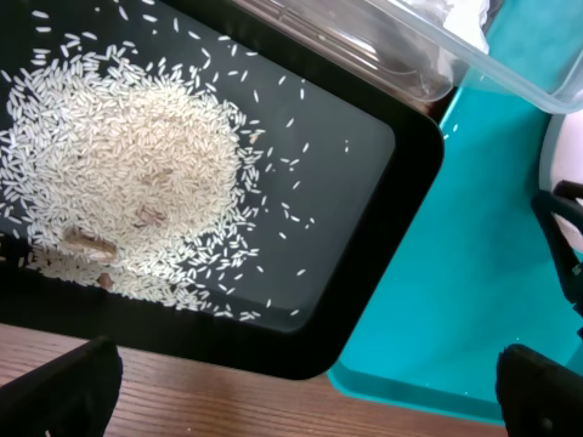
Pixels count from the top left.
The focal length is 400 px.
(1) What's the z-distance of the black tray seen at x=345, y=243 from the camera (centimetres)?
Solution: The black tray seen at x=345, y=243 sits about 28.2 cm away.
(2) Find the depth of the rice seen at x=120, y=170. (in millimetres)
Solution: Maybe 227 mm.
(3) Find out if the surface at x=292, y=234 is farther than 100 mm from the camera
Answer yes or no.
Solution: yes
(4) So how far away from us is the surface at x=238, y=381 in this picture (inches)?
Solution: 12.0 in from the camera.
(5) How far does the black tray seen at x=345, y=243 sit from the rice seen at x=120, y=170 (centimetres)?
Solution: Best guess: 15.2 cm.
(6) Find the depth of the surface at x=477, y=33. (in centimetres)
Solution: Its depth is about 22.1 cm.
